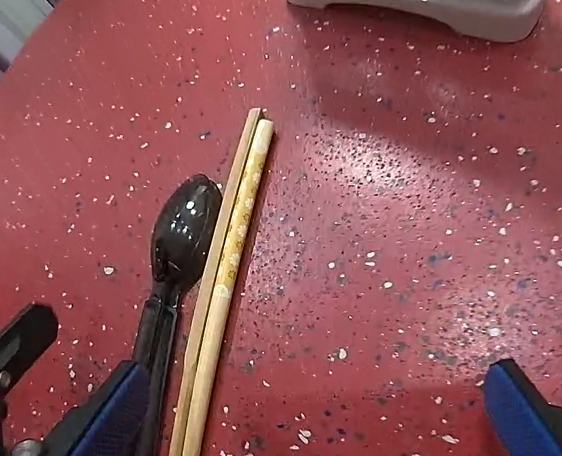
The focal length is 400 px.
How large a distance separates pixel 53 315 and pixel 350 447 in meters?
0.125

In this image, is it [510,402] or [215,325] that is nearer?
[510,402]

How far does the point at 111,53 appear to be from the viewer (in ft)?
0.919

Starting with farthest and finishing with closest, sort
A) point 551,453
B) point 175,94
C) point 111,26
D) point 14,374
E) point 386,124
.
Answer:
point 111,26
point 175,94
point 386,124
point 14,374
point 551,453

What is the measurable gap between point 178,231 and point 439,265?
106mm

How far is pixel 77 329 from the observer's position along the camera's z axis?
181 millimetres

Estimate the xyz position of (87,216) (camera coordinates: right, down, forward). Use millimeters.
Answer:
(-109, -7, 209)

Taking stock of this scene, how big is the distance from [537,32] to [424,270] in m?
0.144

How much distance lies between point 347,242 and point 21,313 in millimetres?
131

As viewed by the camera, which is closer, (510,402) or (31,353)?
(510,402)

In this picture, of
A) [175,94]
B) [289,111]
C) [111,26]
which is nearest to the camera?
[289,111]

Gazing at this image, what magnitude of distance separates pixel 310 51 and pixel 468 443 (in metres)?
0.193

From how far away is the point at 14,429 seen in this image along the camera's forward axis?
173 millimetres

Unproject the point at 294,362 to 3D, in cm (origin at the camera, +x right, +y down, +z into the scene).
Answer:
(0.4, 4.8, 13.8)

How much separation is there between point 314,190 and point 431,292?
0.063 meters

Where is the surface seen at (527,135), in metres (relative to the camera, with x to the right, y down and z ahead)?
(0.100, -0.040, 0.140)

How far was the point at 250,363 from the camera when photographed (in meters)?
0.144

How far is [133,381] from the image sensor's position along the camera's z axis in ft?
0.324

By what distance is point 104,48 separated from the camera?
0.954ft

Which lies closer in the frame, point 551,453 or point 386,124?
point 551,453

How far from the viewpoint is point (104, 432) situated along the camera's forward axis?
79 mm

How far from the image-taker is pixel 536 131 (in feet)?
0.457

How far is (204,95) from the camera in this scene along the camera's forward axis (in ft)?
0.696
